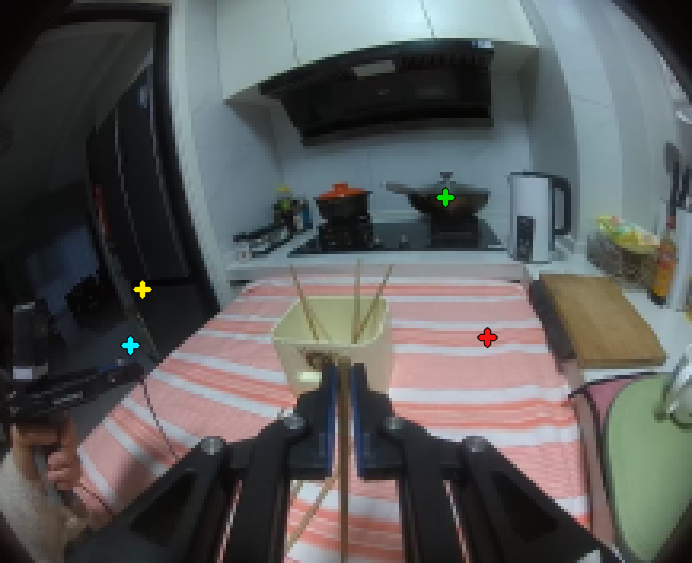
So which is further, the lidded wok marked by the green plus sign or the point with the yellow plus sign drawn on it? point with the yellow plus sign drawn on it
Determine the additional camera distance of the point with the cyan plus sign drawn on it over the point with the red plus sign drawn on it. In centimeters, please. 165.4
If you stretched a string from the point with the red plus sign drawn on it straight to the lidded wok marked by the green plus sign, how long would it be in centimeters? 48.8
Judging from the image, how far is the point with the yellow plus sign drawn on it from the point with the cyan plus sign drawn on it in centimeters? 145.5
